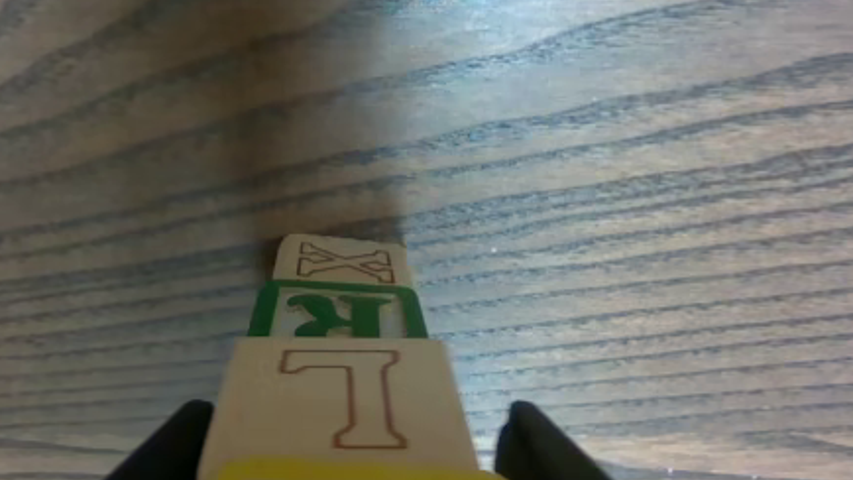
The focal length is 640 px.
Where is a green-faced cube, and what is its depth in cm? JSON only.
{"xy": [307, 309], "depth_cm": 11.0}
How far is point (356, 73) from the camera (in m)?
0.14
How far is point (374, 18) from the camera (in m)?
0.14
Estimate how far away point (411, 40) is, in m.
0.14
